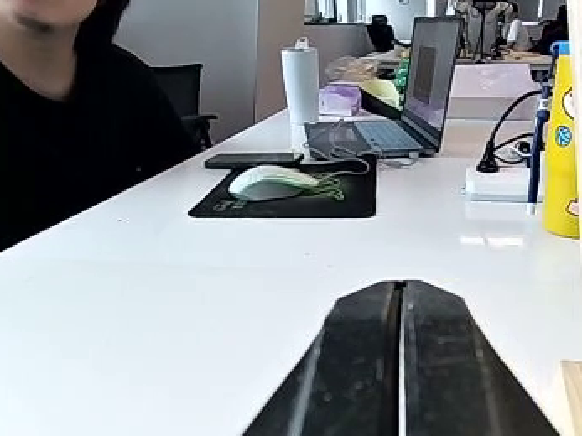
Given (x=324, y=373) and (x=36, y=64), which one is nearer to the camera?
(x=324, y=373)

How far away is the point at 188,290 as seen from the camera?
486 millimetres

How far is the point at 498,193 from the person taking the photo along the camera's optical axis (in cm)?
66.8

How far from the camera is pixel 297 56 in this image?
124.4 centimetres

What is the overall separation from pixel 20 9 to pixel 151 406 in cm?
66.7

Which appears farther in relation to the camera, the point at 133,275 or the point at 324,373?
the point at 133,275

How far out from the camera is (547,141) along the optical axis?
53.3 cm

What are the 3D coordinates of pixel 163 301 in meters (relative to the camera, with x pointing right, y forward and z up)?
(-0.108, 0.471, -0.074)

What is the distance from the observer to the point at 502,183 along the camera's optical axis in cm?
67.6

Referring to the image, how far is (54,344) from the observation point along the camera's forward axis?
1.370ft

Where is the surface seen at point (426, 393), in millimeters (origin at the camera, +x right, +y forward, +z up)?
(17, 59, -22)

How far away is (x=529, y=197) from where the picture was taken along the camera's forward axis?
0.619m

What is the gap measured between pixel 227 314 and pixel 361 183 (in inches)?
15.87

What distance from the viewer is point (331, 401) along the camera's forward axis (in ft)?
0.201

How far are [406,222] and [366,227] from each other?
5.3 cm

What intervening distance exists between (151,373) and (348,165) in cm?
58.8

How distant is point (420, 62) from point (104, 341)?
90.1 centimetres

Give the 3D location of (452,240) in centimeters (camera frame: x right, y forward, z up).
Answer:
(17.9, 54.7, -2.5)

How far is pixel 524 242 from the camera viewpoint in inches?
20.64

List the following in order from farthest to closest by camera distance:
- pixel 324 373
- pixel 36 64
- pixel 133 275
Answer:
pixel 36 64 → pixel 133 275 → pixel 324 373

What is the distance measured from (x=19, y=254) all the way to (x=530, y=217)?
58.1cm

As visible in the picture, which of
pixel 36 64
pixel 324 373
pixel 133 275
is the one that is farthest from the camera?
pixel 36 64
